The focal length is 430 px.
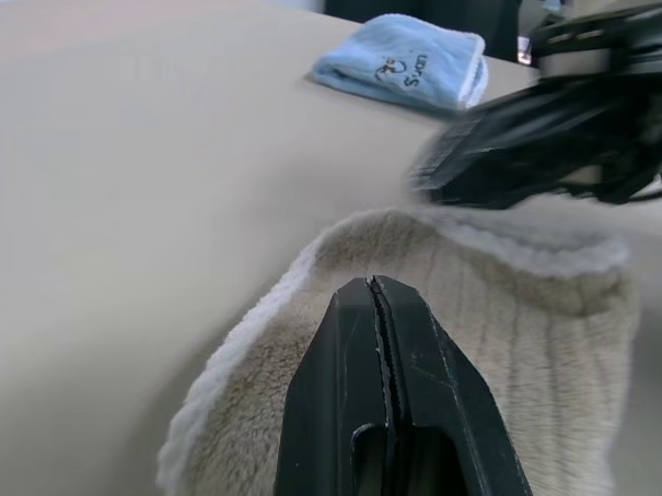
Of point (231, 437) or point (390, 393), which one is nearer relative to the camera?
point (390, 393)

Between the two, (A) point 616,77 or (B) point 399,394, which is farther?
(A) point 616,77

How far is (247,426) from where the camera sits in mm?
93

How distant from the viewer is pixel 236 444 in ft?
0.300

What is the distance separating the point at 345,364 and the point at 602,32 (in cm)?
13.9

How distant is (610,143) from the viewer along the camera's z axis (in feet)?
0.467

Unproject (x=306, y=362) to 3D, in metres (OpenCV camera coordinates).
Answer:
(-0.004, 0.019, 0.071)

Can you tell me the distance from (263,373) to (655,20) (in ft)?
0.522

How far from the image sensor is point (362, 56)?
17.15 inches

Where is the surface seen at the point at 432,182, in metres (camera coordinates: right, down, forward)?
(0.028, -0.018, 0.121)

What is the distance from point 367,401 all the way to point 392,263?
3.57 inches

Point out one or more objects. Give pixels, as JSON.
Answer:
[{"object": "beige towel", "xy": [549, 351]}]

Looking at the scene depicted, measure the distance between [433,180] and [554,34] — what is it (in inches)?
3.07

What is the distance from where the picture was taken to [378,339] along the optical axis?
0.071 m

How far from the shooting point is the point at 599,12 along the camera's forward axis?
0.471 feet

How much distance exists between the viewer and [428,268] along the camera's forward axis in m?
0.149

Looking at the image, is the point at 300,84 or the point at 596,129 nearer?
the point at 596,129

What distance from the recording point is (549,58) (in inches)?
5.85
